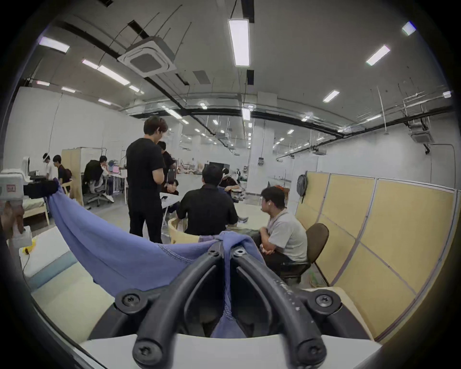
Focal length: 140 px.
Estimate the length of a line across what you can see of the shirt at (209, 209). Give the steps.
Physical size ≈ 42.3 cm
Opposite edges: (188, 220), (231, 199)
Apparent size = √((231 − 188)² + (220 − 199)²) = 48 px
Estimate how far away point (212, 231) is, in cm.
109.1
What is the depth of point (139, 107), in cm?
585.8
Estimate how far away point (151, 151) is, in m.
1.003
